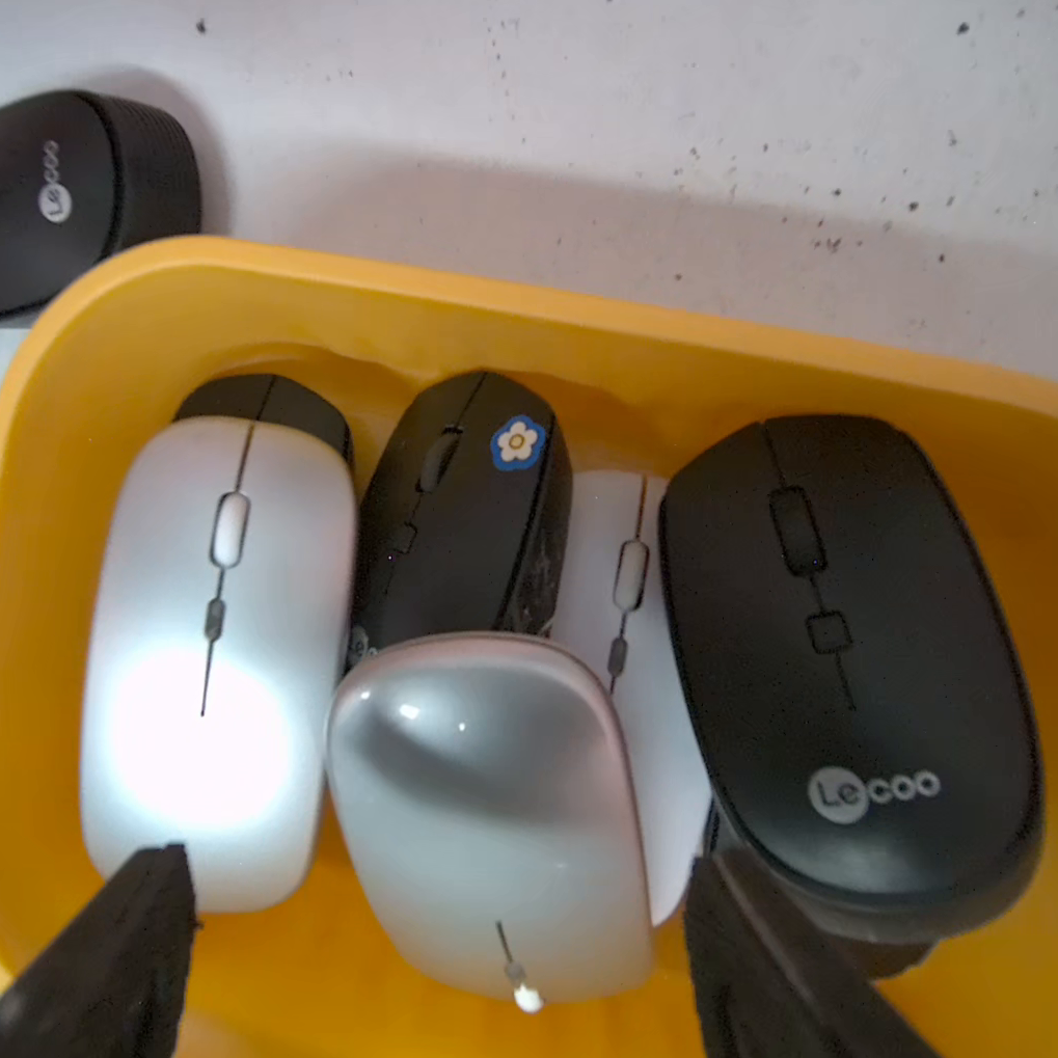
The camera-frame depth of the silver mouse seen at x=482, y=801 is 0.13m.
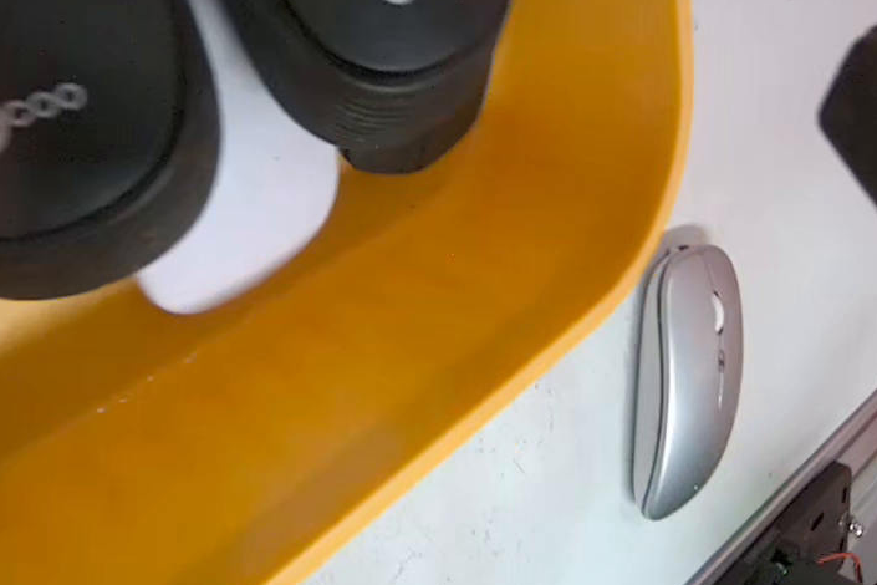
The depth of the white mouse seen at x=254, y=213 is 0.18m.
